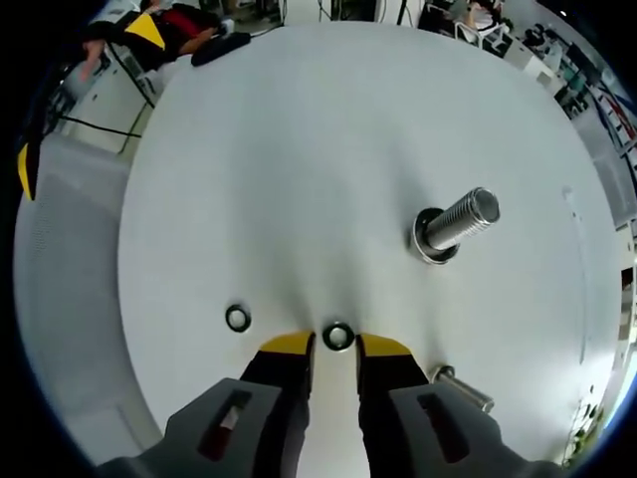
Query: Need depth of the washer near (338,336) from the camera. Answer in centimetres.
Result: I'd estimate 12.4 centimetres.
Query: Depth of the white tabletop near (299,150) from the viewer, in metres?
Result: Looks like 0.156 metres.
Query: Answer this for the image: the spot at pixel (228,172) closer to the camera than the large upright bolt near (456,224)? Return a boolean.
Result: False
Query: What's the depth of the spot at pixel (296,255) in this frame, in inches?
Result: Looks like 5.4 inches.
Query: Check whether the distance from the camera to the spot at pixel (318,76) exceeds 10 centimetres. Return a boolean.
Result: True
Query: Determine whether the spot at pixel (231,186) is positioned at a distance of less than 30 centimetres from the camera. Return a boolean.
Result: True
